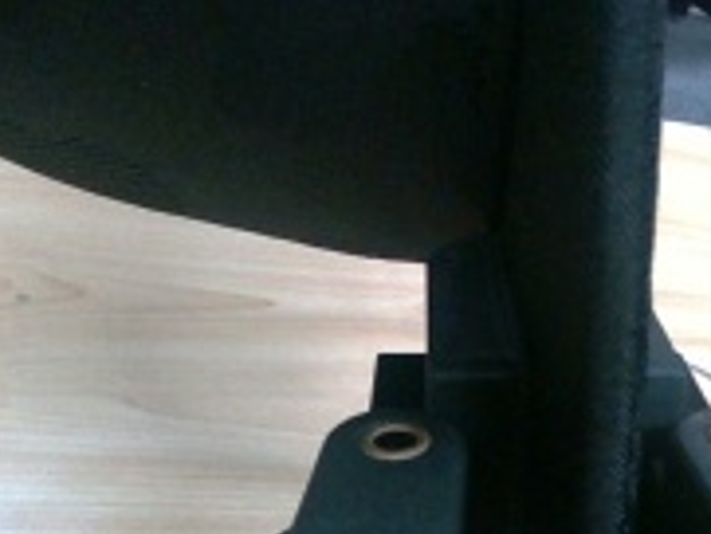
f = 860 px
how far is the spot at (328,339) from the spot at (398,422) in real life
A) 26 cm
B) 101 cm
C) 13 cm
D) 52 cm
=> A)
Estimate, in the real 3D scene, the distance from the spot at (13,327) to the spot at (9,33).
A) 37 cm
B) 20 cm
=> B)
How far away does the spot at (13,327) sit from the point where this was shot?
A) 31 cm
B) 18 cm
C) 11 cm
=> A)
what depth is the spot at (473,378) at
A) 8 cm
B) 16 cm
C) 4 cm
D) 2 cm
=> A)
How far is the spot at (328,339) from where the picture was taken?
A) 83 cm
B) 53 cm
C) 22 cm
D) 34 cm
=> D)
